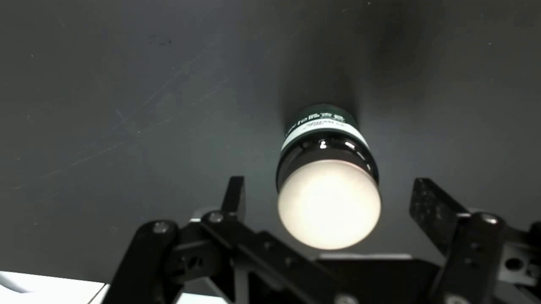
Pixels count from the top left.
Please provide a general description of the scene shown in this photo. A small dark container with a pale, round end stands or lies on a dark, lightly scratched surface. The black jaws of a gripper are visible along the lower edge, positioned on either side of the container. A bright white area appears in the lower left corner.
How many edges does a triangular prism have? Nine edges
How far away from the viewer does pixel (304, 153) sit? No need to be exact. Roughly 165 millimetres
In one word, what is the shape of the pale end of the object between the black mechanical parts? Round
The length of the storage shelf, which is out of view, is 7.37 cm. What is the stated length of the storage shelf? 7.37 cm
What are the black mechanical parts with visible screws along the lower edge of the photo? The jaws of a gripper
